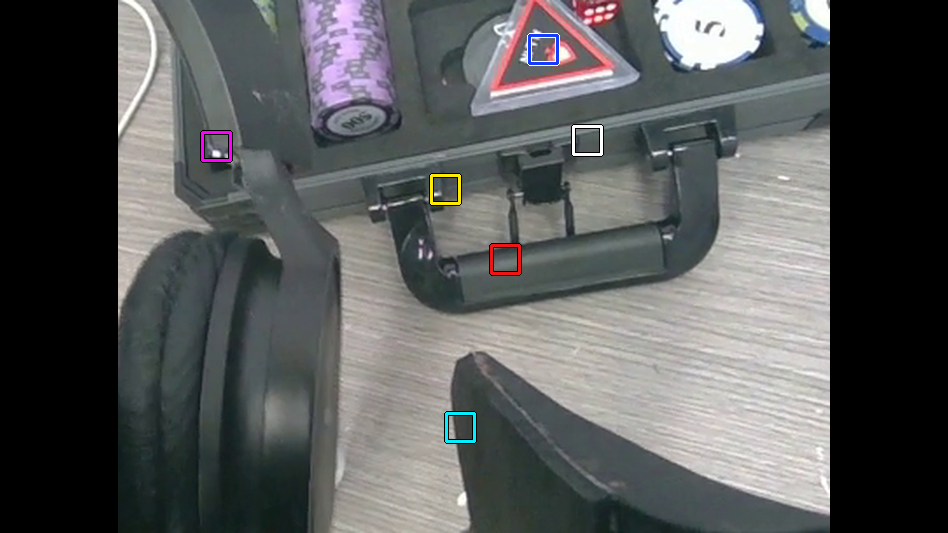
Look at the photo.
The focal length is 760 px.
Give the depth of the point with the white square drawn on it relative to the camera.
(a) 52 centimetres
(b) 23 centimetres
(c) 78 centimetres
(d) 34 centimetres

d

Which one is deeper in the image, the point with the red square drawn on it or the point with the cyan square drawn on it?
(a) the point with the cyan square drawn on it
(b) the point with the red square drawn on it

b

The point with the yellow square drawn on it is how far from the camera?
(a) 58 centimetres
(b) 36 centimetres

b

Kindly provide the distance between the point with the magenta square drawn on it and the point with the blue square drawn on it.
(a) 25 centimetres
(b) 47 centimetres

a

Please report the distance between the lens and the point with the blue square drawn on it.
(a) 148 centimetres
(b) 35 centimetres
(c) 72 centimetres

b

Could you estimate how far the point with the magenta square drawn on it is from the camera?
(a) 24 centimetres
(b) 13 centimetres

b

